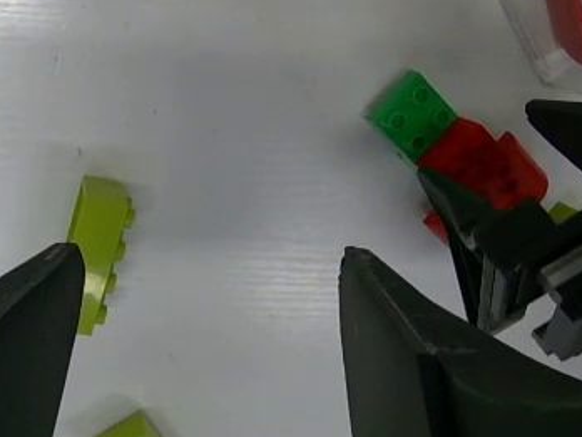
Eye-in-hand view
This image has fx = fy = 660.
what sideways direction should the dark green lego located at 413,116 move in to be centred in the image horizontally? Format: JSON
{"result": "left"}
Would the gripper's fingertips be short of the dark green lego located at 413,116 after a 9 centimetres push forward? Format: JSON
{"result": true}
